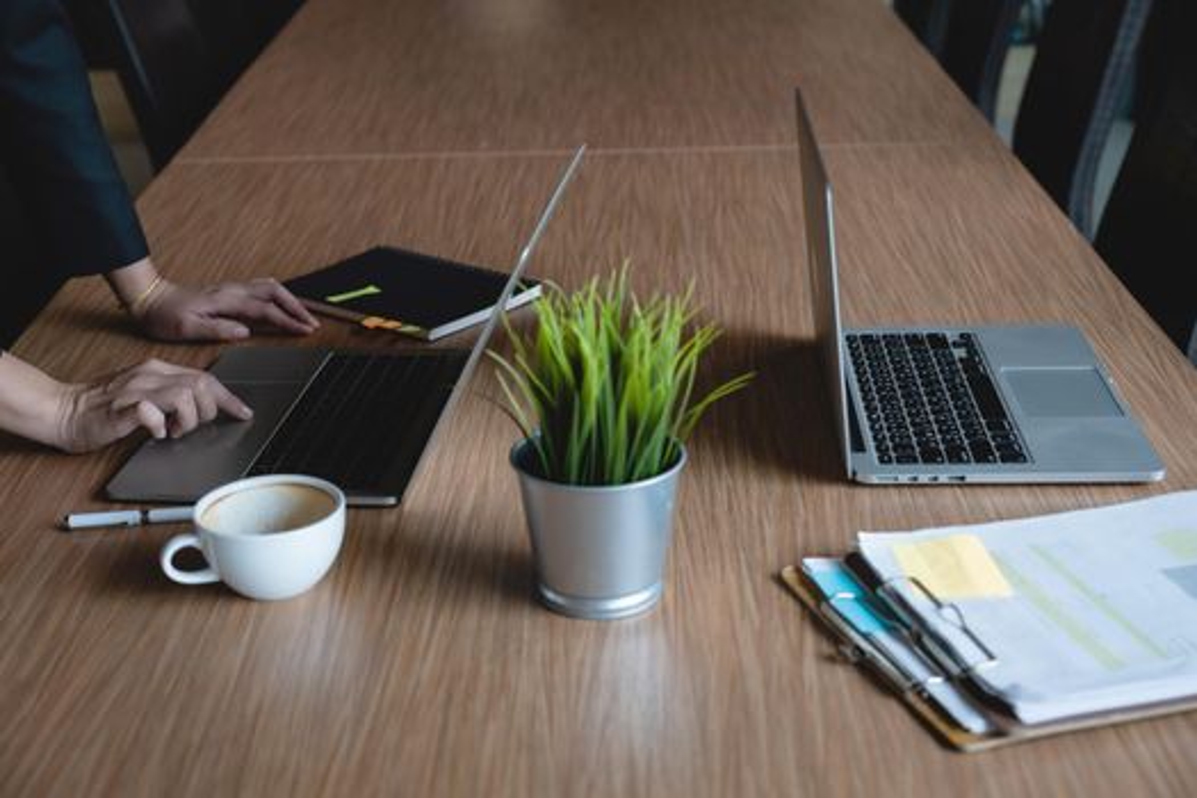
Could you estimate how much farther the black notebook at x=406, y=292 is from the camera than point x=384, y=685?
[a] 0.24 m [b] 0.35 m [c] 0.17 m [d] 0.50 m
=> [d]
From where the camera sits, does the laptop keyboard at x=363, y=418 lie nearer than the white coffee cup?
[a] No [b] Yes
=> [a]
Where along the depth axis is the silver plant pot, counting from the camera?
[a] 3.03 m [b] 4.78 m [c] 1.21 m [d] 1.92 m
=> [c]
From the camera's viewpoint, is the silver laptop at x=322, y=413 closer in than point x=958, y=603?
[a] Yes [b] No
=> [b]
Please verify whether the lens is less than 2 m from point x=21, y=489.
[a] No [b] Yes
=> [b]
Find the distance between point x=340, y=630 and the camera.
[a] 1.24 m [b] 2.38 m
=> [a]
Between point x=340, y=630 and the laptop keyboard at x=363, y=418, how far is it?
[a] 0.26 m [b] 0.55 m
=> [a]
